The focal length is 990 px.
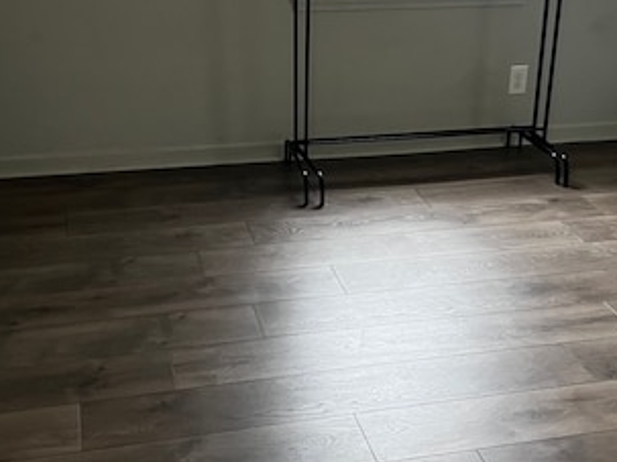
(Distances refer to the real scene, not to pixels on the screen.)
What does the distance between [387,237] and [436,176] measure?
2.10 ft

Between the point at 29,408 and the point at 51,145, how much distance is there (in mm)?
1635

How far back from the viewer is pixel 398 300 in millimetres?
2861

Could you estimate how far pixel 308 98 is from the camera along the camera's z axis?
382 centimetres

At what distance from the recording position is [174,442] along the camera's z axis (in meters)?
2.21

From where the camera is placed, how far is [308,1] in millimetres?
3546

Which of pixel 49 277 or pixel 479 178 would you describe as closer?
pixel 49 277

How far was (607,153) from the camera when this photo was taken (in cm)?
410

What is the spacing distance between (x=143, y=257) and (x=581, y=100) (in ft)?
6.83

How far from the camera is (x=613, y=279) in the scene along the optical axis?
9.83 ft

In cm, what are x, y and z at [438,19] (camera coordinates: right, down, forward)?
(51, -84, 388)

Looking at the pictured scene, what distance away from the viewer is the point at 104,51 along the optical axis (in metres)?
3.64

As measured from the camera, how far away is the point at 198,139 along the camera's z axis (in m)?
3.86

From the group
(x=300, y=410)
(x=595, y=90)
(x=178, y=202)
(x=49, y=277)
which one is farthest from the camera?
(x=595, y=90)

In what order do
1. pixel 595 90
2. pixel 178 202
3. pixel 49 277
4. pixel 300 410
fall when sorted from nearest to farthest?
pixel 300 410, pixel 49 277, pixel 178 202, pixel 595 90

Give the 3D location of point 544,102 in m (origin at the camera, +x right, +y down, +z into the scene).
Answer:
(0.99, -0.54, 4.14)

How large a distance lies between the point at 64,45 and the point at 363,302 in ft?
5.13

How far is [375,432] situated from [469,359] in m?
0.42

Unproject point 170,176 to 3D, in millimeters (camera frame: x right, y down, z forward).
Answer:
(-528, -211, 3781)

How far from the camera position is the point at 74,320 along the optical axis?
8.92 ft

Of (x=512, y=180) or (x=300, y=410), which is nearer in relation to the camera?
(x=300, y=410)

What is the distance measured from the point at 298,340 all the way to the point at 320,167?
1.38 metres

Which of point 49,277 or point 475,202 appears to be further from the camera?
point 475,202
